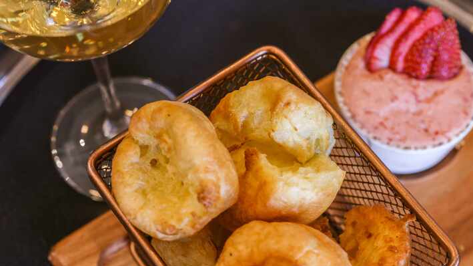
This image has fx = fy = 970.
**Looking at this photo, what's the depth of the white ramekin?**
roughly 0.51 m

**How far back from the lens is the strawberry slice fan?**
roughly 0.52 m

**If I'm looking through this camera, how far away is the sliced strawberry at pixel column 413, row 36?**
roughly 0.52 m

